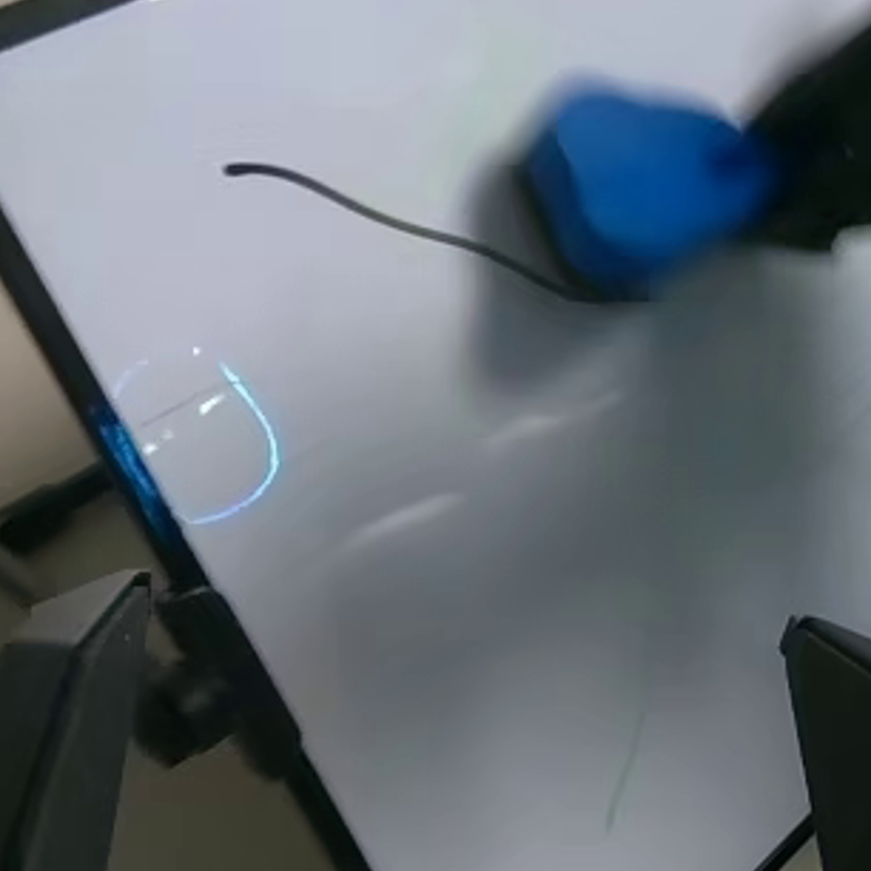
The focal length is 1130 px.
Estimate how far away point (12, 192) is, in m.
0.151
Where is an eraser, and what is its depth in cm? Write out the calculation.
Location: (636, 186)
Edge pixels: (589, 83), (694, 256)
Size in pixels = sqrt((694 - 589)^2 + (256 - 83)^2) = 202 px
True size ≈ 3.5 cm
Depth = focal length * true size / size in pixels = 1130 * 3.5 / 202 = 19.6 cm
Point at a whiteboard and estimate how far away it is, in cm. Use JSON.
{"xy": [804, 493], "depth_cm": 24.5}
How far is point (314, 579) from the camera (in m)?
0.182
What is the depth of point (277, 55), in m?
0.169
